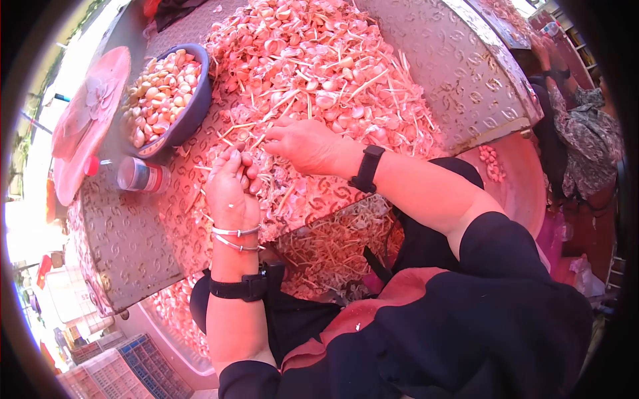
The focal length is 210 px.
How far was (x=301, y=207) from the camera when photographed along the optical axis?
365mm

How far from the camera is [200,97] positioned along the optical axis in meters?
0.299

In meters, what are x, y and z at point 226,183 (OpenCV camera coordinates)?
(-0.108, -0.029, 0.222)

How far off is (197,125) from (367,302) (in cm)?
47.8

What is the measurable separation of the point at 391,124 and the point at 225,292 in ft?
1.228

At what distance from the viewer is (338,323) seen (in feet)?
1.021

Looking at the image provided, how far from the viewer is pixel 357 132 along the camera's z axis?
350 mm

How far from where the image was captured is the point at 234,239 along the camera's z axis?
0.732 ft

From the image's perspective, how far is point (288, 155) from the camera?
0.917ft

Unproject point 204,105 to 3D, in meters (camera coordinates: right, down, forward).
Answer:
(-0.242, -0.217, 0.349)

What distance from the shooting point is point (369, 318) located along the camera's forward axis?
270mm

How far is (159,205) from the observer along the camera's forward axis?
0.382 metres

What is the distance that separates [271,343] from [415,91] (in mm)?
541

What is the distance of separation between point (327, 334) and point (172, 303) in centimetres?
52.1

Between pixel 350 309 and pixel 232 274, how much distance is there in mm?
194

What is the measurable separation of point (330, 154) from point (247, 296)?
21.8 centimetres

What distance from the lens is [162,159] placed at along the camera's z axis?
383 mm

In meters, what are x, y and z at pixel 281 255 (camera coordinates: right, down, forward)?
(-0.131, 0.169, 0.707)

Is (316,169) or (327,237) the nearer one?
(316,169)
